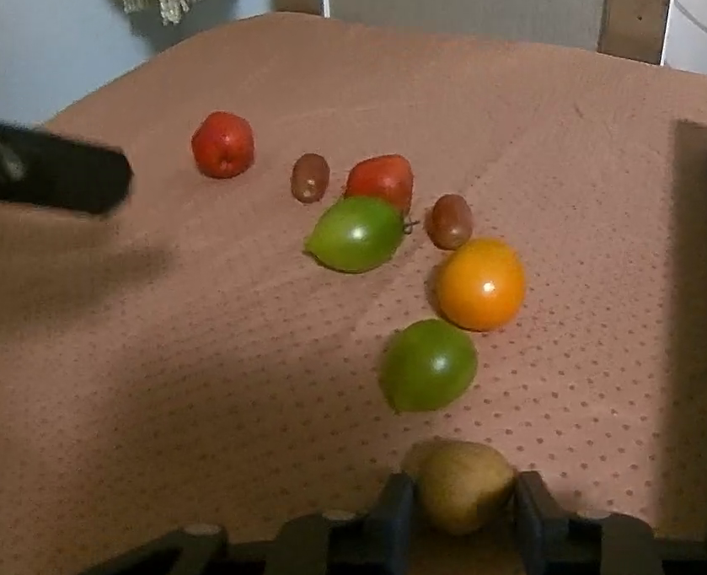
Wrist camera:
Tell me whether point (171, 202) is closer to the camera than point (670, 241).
No.
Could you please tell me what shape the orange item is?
Round, like a ball
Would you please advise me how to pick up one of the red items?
Grip it gently to avoid bruising
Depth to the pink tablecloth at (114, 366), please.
22.0 cm.
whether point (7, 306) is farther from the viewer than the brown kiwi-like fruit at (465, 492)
Yes.
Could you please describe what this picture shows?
A dark gripper holds a brownish item above a pinkish-brown, dotted cloth on which red, green, orange and brown fruit-like items are scattered.
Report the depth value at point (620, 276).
23.4 cm.
